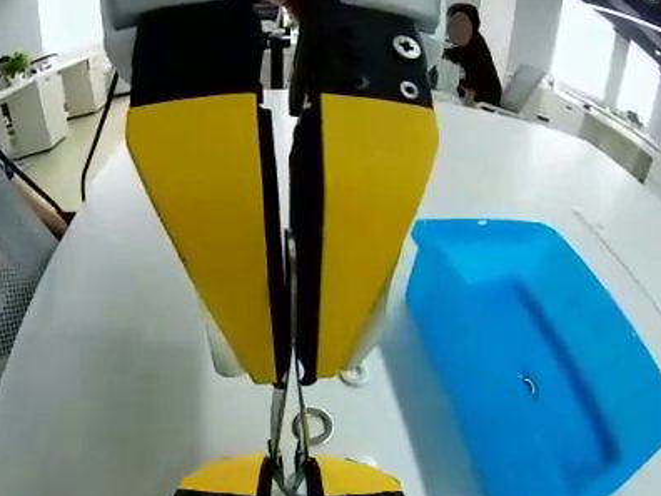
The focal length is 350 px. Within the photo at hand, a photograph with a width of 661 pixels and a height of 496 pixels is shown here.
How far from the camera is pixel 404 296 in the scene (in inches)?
8.76

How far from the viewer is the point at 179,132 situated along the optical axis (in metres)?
0.048

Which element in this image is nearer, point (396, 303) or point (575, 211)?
point (396, 303)

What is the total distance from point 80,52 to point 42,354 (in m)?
4.702

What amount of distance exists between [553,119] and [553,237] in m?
3.370

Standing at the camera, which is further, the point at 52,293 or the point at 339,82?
the point at 52,293

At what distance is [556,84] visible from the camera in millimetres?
2756

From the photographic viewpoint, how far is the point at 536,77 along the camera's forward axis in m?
1.816

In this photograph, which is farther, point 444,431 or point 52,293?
point 52,293

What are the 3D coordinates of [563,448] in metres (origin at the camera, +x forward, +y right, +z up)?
(0.140, 0.133, -0.102)

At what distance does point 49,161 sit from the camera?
2.155 metres

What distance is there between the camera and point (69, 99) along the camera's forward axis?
2.848 meters

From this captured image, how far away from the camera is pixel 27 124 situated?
2129 mm

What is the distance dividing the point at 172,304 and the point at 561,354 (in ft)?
0.833

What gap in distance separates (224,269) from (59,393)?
6.56 inches

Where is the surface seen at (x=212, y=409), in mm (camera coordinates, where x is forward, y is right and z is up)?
(146, -55, -75)

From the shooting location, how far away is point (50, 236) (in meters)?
0.232

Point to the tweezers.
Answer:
(299, 413)
